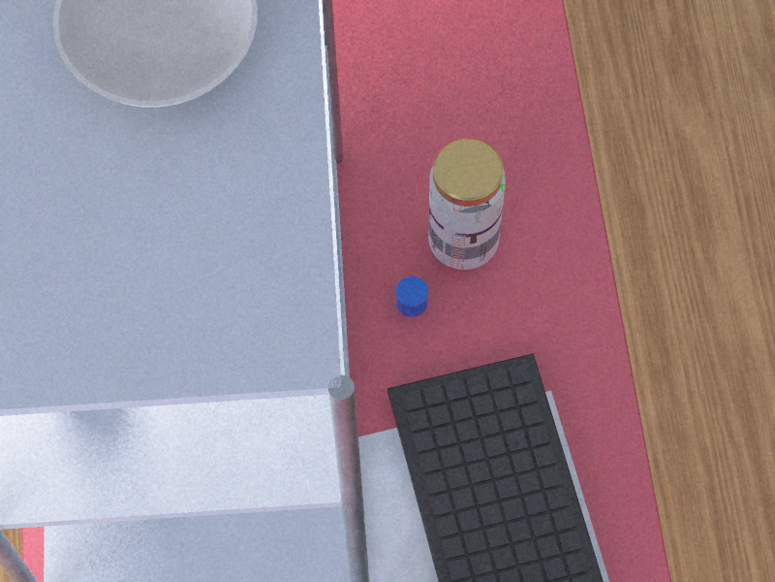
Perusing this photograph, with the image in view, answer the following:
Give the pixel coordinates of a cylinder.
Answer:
[412,296]

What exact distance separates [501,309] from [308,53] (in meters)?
0.623

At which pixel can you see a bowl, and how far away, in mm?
(153, 46), 1019 mm

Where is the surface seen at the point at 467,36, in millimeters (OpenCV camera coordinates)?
(75, -239, 1720)

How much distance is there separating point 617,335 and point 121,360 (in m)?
0.732

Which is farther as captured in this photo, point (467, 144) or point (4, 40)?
point (467, 144)

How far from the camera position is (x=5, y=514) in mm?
1119

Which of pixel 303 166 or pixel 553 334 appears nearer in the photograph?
pixel 303 166

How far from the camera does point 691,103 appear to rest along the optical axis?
8.373ft

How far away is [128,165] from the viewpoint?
99.3cm

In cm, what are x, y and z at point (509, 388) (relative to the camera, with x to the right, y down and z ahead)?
(10.4, 8.3, 156.3)

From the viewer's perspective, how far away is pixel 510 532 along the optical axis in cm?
150.9

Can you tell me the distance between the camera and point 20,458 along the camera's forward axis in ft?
3.718

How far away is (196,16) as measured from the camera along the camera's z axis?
1.026m

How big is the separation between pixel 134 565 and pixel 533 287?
48.0 centimetres

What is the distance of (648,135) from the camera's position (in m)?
2.532

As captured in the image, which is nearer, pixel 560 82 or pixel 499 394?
pixel 499 394

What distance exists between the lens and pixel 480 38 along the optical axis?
5.641ft

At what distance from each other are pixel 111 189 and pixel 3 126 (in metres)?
0.073
